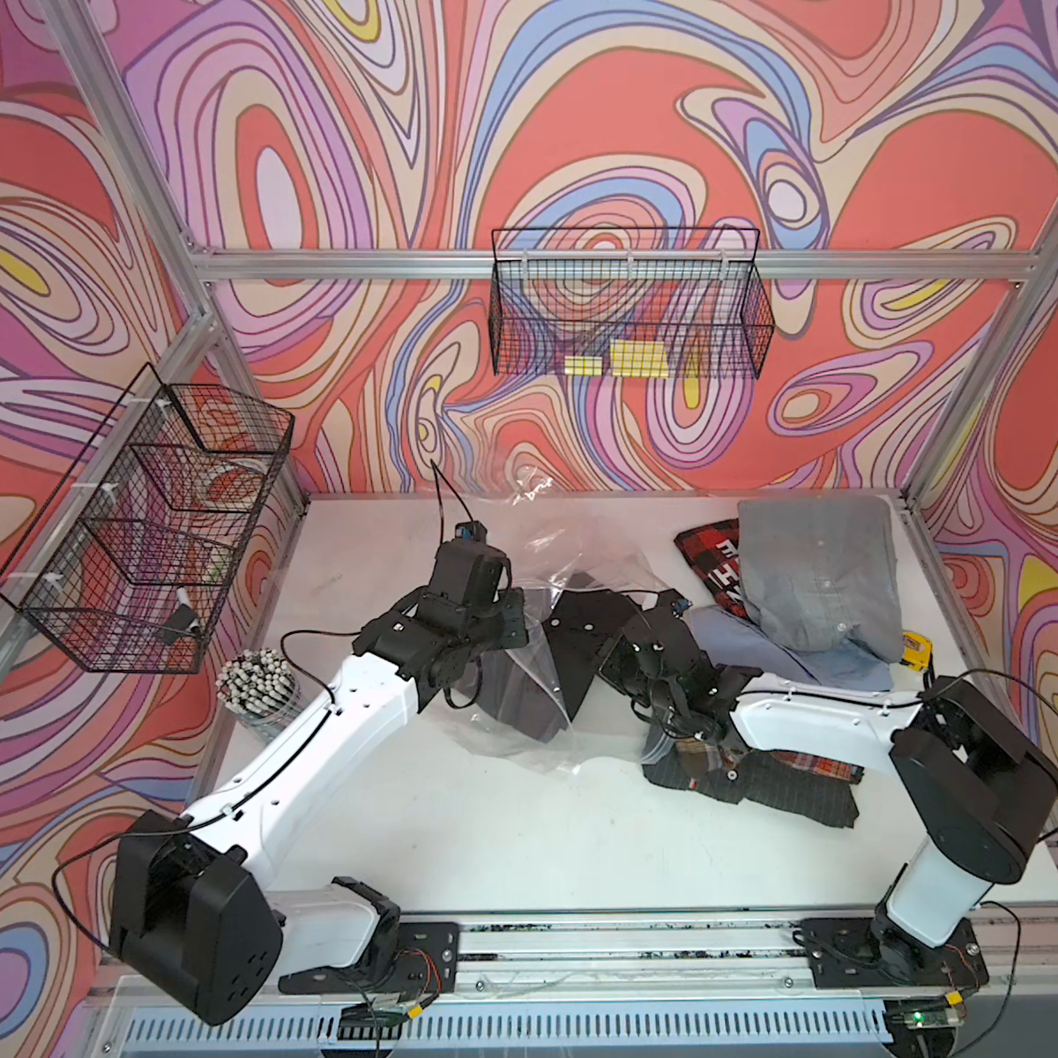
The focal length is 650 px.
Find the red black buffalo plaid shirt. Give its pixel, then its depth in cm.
(713, 552), 108.8 cm
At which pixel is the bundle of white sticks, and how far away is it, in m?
(260, 681), 0.769 m
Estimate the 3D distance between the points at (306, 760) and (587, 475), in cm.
86.8
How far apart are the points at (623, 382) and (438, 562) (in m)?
0.61
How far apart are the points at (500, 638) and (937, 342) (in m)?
0.85
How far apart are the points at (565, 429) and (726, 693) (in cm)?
64.7
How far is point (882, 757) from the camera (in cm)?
50.4
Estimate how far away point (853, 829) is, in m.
0.83
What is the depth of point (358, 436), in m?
1.17
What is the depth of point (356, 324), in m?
1.01
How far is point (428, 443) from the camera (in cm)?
118.9
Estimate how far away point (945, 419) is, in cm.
112.9
